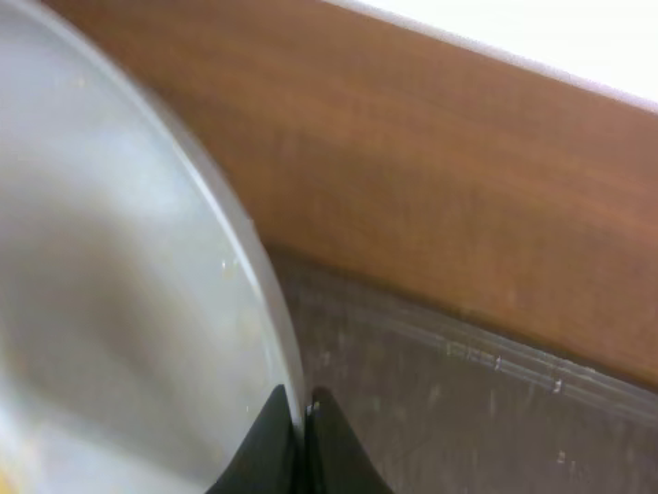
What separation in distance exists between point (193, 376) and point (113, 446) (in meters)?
0.05

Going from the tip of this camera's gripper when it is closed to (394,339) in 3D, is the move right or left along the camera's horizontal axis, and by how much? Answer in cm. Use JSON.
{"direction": "right", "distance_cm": 5.0}

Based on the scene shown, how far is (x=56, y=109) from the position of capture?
109 mm

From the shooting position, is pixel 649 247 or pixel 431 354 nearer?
pixel 431 354

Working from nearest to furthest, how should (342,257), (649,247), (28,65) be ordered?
(28,65) → (342,257) → (649,247)

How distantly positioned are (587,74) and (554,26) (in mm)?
61

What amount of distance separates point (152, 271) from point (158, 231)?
1.2cm

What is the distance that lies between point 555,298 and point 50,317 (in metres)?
0.33

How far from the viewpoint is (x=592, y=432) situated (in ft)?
0.99

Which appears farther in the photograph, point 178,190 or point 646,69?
point 646,69

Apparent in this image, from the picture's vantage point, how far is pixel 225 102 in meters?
0.37

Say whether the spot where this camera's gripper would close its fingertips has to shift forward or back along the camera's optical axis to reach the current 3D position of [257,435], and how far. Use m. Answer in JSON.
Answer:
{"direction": "back", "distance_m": 0.025}

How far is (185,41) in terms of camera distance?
386 mm

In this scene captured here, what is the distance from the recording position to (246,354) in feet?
0.37

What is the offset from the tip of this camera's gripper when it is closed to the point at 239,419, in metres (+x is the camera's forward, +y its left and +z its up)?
(0.022, 0.018, -0.011)

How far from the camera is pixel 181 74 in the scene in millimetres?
372

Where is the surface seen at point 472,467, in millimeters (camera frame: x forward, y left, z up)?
(285, -90, -138)

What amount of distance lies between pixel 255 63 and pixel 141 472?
1.118 ft

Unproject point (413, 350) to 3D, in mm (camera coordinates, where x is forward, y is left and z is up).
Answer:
(307, -57, -70)

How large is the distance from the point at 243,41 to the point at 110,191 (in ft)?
1.08

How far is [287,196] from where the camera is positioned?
0.34 m

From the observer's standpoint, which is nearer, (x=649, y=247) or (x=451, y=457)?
(x=451, y=457)

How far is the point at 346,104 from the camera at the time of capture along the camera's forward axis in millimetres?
382

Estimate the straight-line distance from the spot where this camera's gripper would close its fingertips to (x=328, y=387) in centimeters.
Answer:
20.3

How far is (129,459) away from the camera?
138 mm

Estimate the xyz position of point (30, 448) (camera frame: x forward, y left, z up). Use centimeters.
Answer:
(15.1, 10.6, -7.2)

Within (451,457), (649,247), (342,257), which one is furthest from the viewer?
(649,247)
